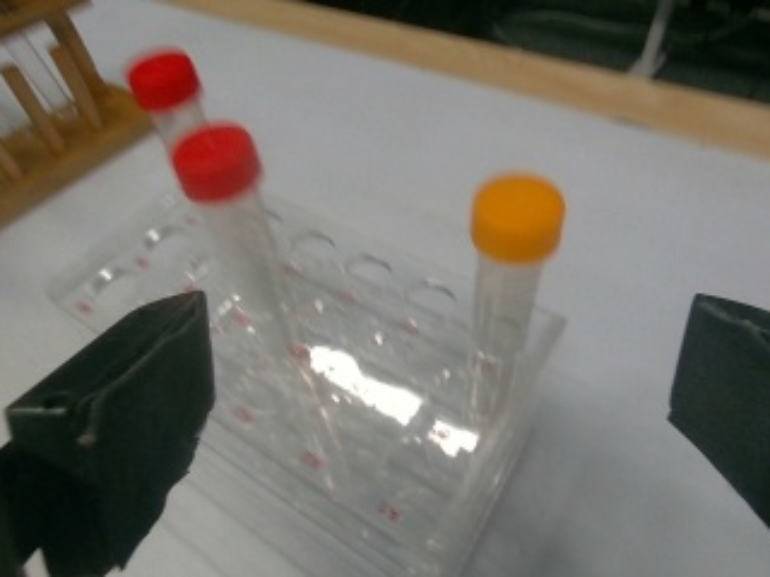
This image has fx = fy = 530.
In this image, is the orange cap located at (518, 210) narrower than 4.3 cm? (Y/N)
Y
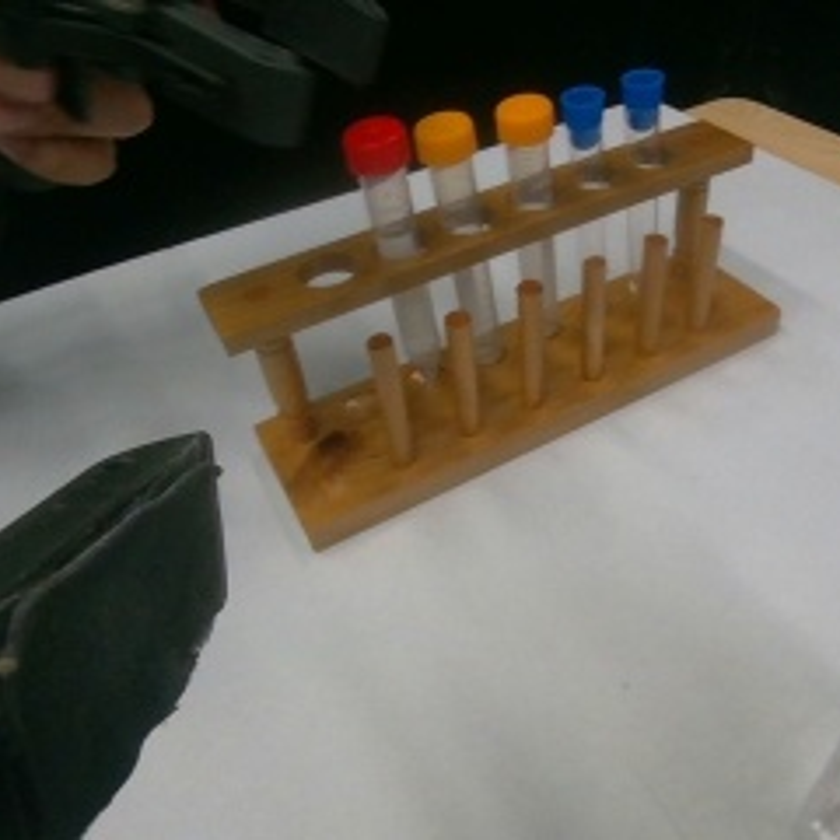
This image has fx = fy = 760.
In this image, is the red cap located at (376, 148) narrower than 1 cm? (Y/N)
N
